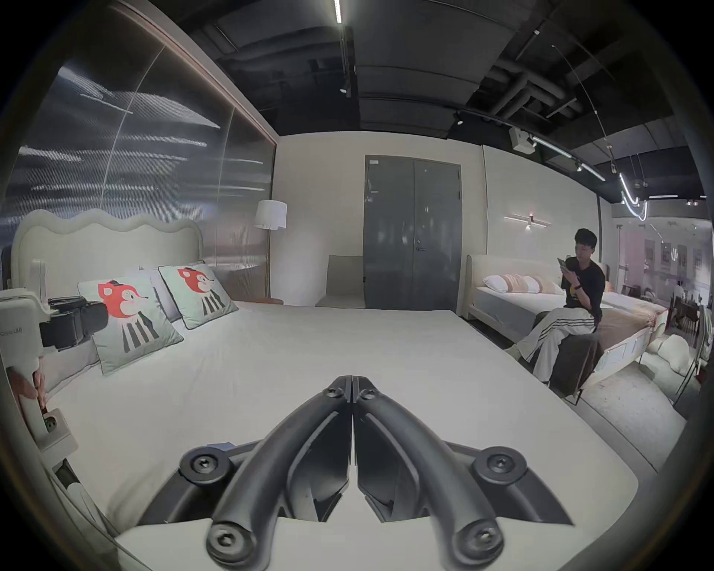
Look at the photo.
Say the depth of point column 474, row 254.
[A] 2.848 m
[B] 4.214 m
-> A
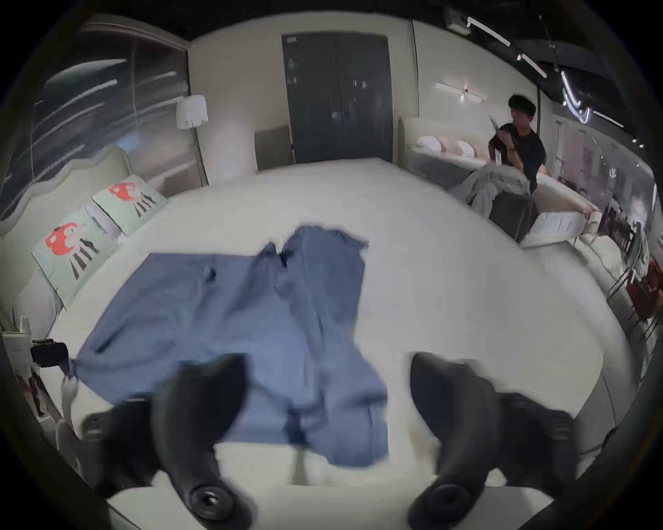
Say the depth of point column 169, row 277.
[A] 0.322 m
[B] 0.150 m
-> A
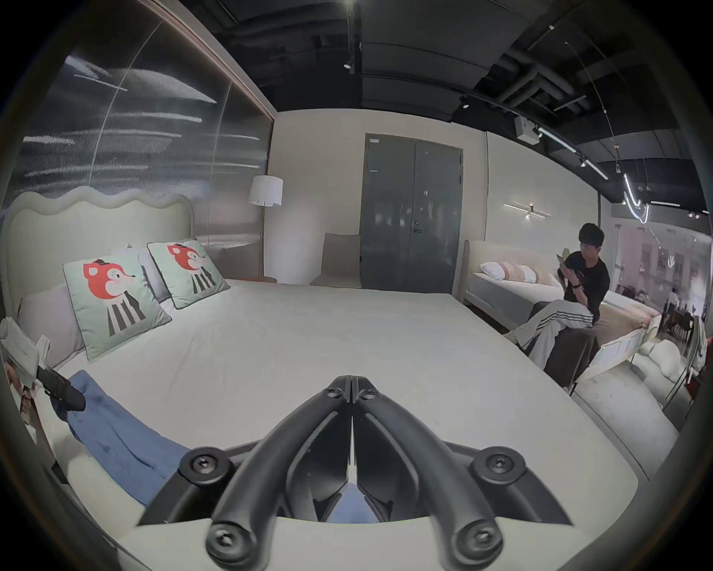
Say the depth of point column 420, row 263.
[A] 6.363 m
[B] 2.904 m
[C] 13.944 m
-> B
